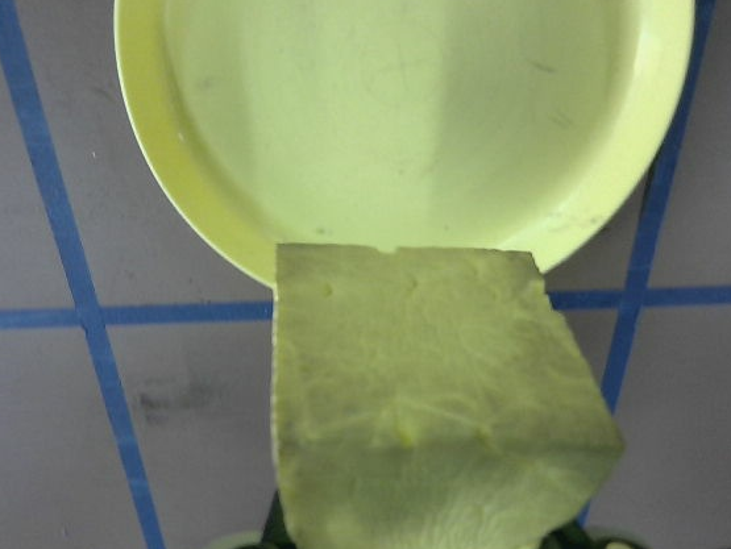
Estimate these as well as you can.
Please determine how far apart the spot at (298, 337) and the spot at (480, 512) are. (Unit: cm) 4.8
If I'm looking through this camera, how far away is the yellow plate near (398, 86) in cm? 20.9
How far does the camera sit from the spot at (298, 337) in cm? 12.0
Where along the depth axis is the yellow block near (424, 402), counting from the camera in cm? 11.0
